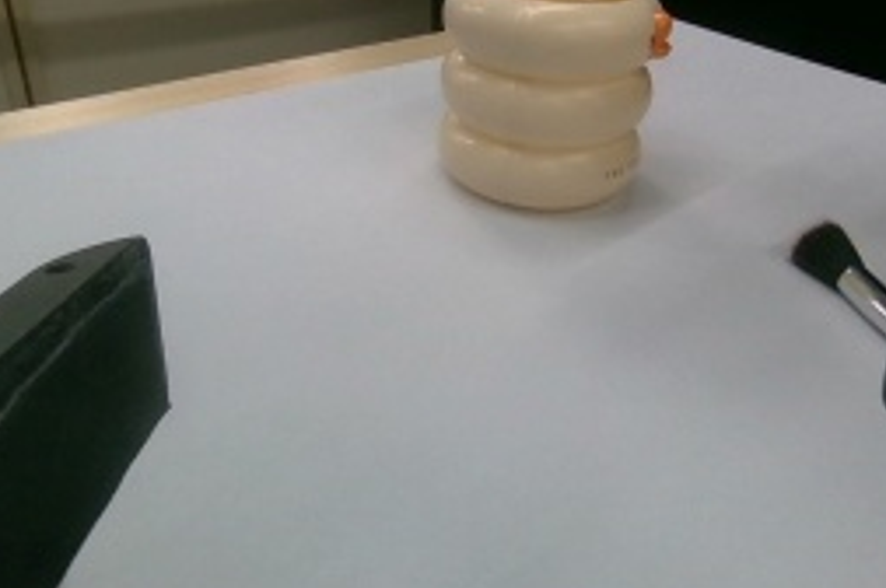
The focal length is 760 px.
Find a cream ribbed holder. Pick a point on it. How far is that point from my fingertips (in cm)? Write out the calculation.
Where the fingertips would meet: at (510, 265), depth ≈ 11.4 cm
Cream ribbed holder: at (562, 29), depth ≈ 31.7 cm
Forward = object depth − fingertip depth = 31.7 − 11.4 = 20.3 cm
Right of the fingertips ≈ 3.9 cm
Down from the fingertips ≈ -8.5 cm
Distance = √(forward² + right² + down²) = √(20.3² + 3.9² + (-8.5)²) = 22.4 cm
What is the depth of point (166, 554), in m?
0.195
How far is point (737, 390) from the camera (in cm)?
26.3
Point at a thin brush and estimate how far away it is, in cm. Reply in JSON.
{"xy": [824, 257], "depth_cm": 32.1}
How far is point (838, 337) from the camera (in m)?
0.291
